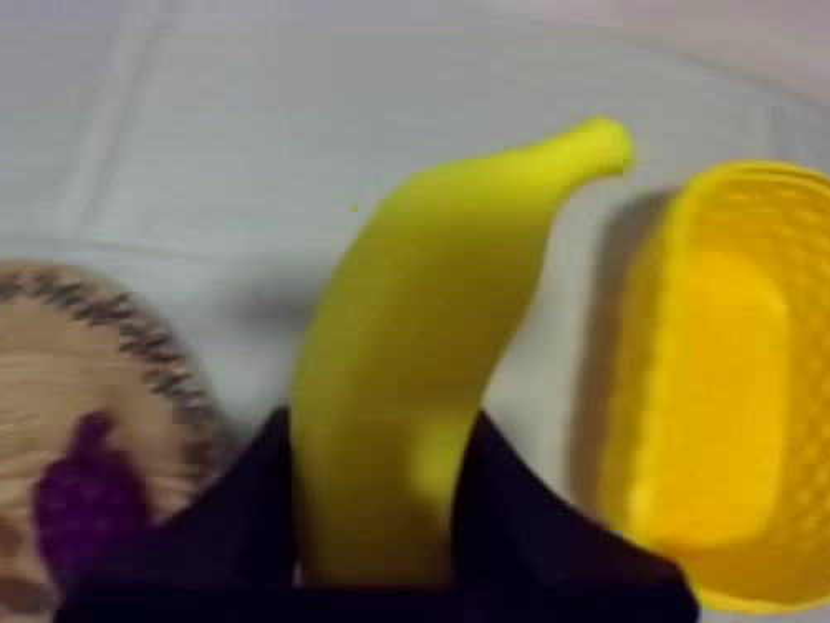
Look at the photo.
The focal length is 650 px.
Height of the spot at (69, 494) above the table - 5.2 centimeters
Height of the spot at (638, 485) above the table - 10.4 centimeters
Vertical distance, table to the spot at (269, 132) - 0.0 centimeters
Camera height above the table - 35.5 centimeters
